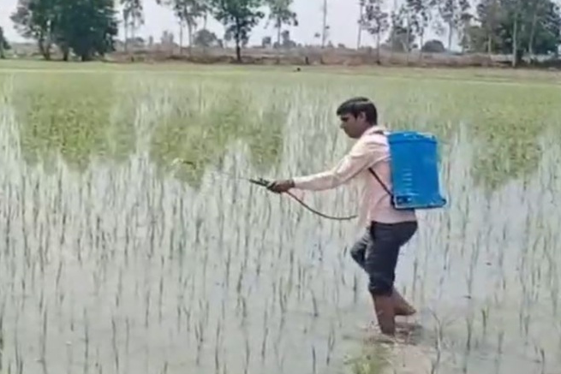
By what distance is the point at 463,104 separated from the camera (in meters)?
23.4

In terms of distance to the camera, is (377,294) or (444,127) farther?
(444,127)

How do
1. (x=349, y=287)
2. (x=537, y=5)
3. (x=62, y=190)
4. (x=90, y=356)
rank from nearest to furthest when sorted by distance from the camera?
(x=90, y=356) → (x=349, y=287) → (x=62, y=190) → (x=537, y=5)

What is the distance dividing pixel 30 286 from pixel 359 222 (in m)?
1.89

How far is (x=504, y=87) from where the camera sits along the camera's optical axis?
1367 inches

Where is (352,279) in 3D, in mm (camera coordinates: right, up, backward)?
(450, -579, -6947)

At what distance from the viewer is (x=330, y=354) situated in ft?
17.9

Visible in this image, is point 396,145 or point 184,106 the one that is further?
point 184,106

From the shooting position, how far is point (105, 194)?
9251 mm

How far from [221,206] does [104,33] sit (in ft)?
148

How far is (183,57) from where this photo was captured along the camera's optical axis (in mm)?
55813

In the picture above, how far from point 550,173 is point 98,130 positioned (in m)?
5.86

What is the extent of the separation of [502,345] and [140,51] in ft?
180

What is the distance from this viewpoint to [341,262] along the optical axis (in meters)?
7.39

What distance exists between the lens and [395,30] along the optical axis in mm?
65140

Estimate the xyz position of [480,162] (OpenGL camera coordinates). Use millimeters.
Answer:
(2286, 285, -12719)

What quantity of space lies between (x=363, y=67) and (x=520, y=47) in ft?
42.4

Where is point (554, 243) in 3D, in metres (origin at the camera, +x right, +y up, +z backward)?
(2.03, -0.42, -8.25)

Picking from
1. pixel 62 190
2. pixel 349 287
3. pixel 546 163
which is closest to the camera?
pixel 349 287

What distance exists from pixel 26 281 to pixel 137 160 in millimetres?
5211

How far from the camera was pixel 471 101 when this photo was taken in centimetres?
2496

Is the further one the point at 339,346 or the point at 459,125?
the point at 459,125

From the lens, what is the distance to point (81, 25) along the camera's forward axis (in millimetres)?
51970
